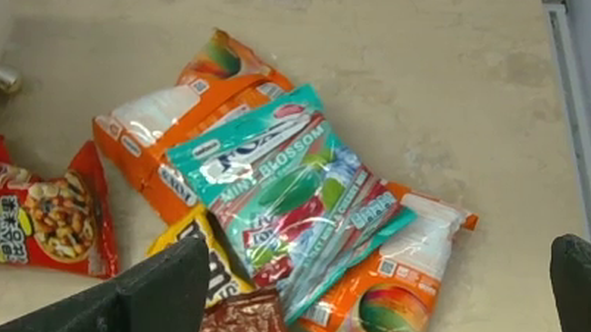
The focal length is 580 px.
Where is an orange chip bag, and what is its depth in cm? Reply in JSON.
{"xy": [224, 83], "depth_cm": 51.4}
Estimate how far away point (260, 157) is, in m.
0.469
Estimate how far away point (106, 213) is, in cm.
46.4
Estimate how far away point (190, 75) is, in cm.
51.5
